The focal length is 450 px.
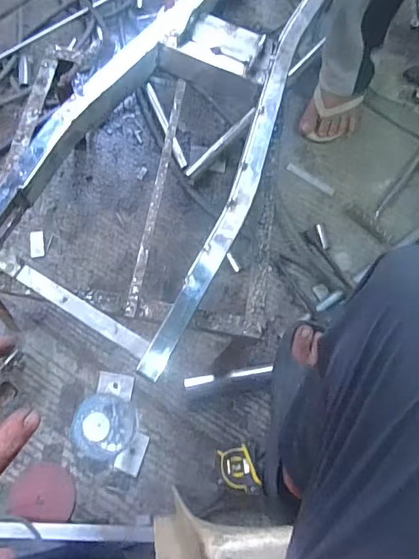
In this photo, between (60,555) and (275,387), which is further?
(275,387)

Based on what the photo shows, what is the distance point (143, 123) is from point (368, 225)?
50.4 cm

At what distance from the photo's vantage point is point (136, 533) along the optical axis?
0.735 meters

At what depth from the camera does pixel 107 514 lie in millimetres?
749

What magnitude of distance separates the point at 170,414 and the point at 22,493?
262mm

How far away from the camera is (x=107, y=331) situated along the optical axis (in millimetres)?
523

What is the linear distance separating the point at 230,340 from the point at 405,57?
79.5cm

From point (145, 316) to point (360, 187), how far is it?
0.616m

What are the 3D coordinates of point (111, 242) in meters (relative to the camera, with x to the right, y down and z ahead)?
(-0.192, -0.074, 0.861)

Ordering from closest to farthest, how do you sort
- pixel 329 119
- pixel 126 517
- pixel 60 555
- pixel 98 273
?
1. pixel 60 555
2. pixel 126 517
3. pixel 98 273
4. pixel 329 119

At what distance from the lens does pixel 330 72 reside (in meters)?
0.885

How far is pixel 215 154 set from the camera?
0.902 meters

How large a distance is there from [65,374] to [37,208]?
1.064 ft

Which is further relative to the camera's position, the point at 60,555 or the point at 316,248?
the point at 316,248

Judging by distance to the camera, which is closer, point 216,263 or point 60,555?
point 216,263

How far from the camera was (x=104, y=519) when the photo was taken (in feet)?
2.456

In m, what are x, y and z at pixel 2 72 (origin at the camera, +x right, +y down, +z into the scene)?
(-0.455, -0.453, 0.893)

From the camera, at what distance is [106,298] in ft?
1.776

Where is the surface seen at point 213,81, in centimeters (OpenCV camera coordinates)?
(0.9, -44.9, 97.6)

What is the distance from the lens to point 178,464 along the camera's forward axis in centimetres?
78.4

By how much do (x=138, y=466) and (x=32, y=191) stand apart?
19.03 inches

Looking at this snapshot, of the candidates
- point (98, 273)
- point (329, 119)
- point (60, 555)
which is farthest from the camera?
point (329, 119)

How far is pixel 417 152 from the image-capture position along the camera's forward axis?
99.0 cm
